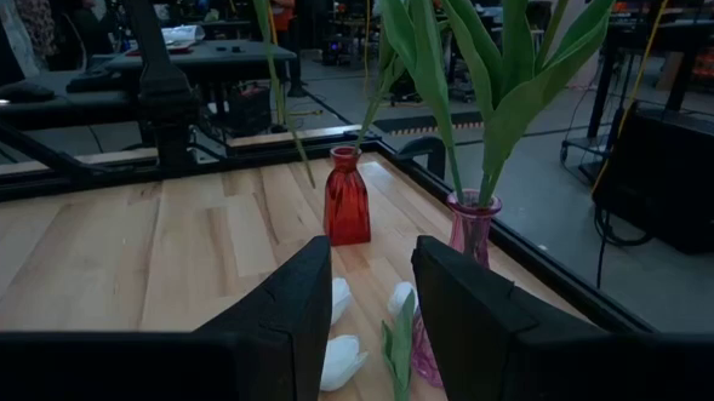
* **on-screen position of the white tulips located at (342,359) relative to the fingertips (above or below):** Below.
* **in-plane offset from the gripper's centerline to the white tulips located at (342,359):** 1 cm left, then 17 cm down.
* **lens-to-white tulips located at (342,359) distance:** 29 cm.
